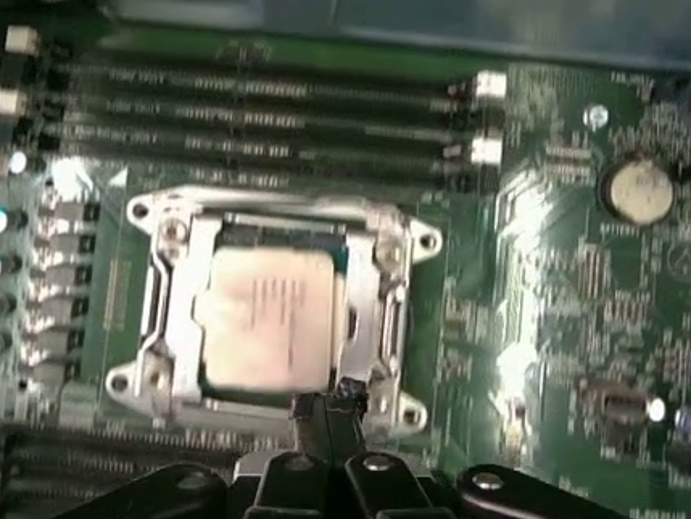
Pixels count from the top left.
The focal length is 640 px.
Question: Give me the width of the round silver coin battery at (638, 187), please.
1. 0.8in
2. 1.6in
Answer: 1

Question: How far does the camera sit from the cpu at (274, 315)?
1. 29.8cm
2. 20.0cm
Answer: 2

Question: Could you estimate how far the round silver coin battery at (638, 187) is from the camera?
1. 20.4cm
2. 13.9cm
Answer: 1

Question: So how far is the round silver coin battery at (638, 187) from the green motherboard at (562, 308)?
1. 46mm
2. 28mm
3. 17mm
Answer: 1

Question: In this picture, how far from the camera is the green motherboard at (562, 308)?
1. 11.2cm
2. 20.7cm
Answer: 2

